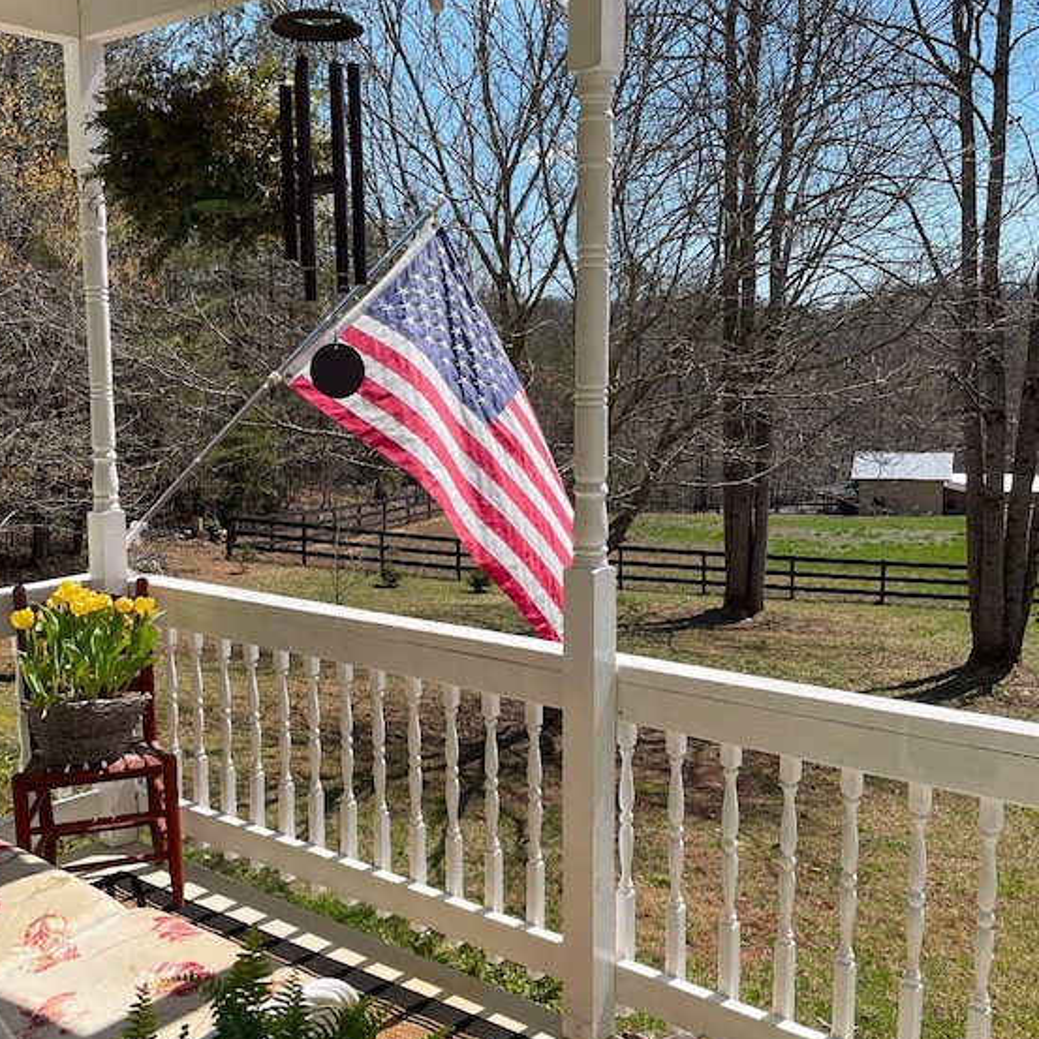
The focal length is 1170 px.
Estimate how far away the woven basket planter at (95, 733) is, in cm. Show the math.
Edges: (26, 714), (148, 702)
Actual size ≈ 34.8 cm
Size in the image = √((148 - 26)² + (714 - 702)²) = 123 px
Distance from the camera = focal length × actual size / size in the image = 1170 × 34.8 / 123 = 331.0 cm
